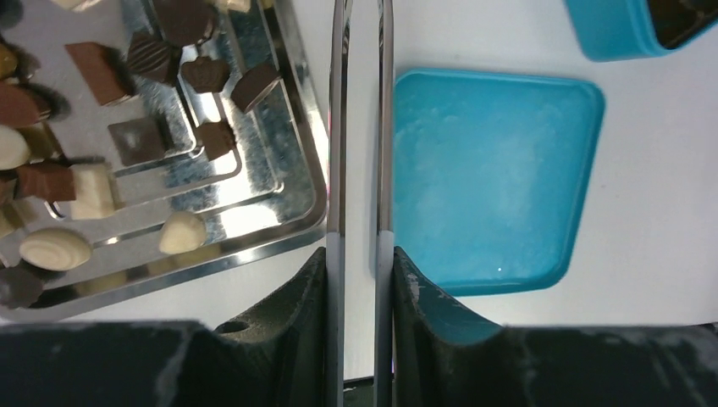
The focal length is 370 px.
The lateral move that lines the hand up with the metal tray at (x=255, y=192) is 3.1 in to the left.
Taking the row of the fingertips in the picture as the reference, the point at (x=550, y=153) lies above it.
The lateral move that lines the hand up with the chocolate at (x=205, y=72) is 3.8 in to the left.
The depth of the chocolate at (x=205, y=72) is 9.0 in.
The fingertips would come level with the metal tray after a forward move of 3.9 in.
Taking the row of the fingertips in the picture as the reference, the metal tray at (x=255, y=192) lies above it.
